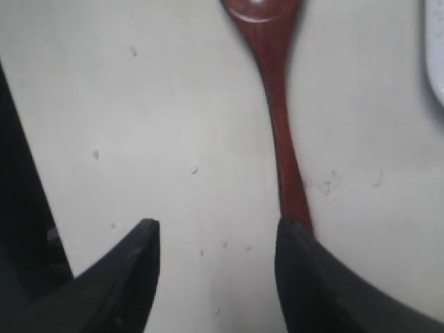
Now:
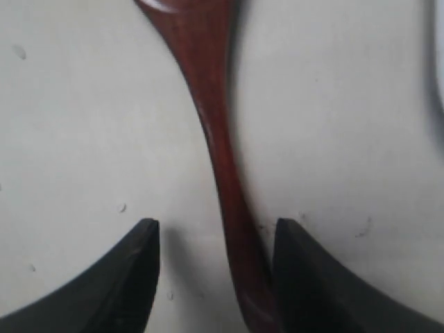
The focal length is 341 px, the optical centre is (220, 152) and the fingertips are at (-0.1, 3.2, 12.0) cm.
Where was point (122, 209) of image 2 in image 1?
[194, 171]
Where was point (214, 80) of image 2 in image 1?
[279, 67]
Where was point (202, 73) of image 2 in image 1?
[270, 62]
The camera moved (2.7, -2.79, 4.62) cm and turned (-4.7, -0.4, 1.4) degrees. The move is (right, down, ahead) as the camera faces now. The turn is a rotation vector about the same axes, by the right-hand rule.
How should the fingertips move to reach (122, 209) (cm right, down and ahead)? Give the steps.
In image 1: (194, 171)
Lens distortion: small
Corrected for the turn = (194, 171) rotated by (4.7, 0.4, -1.4) degrees = (197, 144)
Parallax in x = 197 − 122 = 75 px
Pixels from centre = 197 − 220 = -23 px
Depth = (focal length × move right − pixels from centre × move ahead) / parallax = (341 × 2.7 − (-23) × 4.62) / 75 = (920.7 − (-106.26)) / 75 = 1026.96 / 75 = 13.7 cm
Right of the camera = (x − centre x) × depth / focal length = (122 − 220) × 13.7 / 341 = -3.9 cm
Down from the camera = (y − centre y) × depth / focal length = (209 − 152) × 13.7 / 341 = 2.3 cm
From the fingertips = (right, down, depth) − fingertips = (-3.9, 2.3, 13.7) − (-0.1, 3.2, 12.0) = (-3.8, -0.9, 1.7) cm
Would the fingertips close on that exact spot? no
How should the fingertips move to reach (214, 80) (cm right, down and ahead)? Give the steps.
In image 1: (279, 67)
Lens distortion: small
Corrected for the turn = (279, 67) rotated by (4.7, 0.4, -1.4) degrees = (280, 35)
Parallax in x = 280 − 214 = 66 px
Pixels from centre = 280 − 220 = 60 px
Depth = (focal length × move right − pixels from centre × move ahead) / parallax = (341 × 2.7 − 60 × 4.62) / 66 = (920.7 − 277.2) / 66 = 643.5 / 66 = 9.8 cm
Right of the camera = (x − centre x) × depth / focal length = (214 − 220) × 9.8 / 341 = -0.2 cm
Down from the camera = (y − centre y) × depth / focal length = (80 − 152) × 9.8 / 341 = -2.1 cm
From the fingertips = (right, down, depth) − fingertips = (-0.2, -2.1, 9.8) − (-0.1, 3.2, 12.0) = (-0.1, -5.3, -2.2) cm
Would the fingertips close on that exact spot? no
